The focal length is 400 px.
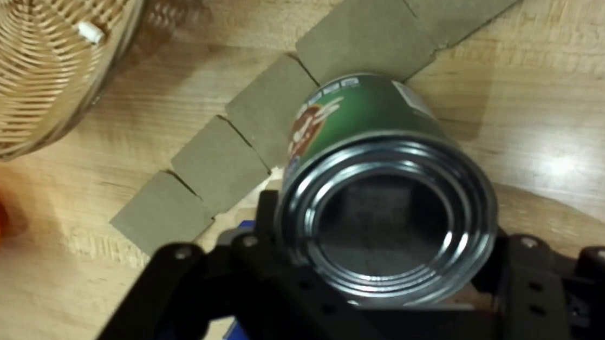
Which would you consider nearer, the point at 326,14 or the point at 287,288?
the point at 287,288

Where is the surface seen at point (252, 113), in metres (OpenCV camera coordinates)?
(-0.027, -0.030, 0.208)

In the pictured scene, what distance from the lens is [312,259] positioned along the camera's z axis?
5.21 inches

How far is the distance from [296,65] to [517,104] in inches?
3.93

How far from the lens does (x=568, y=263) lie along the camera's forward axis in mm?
122

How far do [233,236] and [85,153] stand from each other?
0.543 ft

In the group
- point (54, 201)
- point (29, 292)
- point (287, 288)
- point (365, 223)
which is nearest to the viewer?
point (287, 288)

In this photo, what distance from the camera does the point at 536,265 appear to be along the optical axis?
0.111m

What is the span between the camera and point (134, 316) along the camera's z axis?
0.284 feet

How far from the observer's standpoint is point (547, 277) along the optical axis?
0.323 ft

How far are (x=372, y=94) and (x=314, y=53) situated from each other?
0.049 meters

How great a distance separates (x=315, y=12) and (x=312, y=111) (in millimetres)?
51

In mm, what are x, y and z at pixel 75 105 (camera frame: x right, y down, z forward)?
(-93, -27, 160)

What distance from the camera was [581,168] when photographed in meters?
0.179

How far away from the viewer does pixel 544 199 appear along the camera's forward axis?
18.9 centimetres

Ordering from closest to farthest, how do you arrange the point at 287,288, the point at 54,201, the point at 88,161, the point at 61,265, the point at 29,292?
the point at 287,288 → the point at 88,161 → the point at 54,201 → the point at 61,265 → the point at 29,292

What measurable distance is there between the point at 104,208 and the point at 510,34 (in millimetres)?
253

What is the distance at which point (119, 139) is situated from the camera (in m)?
0.237

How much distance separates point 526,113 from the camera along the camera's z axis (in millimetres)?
175

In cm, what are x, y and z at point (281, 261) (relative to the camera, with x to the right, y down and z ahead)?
(-0.6, 2.5, 10.8)

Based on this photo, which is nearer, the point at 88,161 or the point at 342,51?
the point at 342,51

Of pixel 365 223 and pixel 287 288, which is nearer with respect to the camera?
pixel 287 288

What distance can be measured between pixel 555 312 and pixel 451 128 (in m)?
0.112
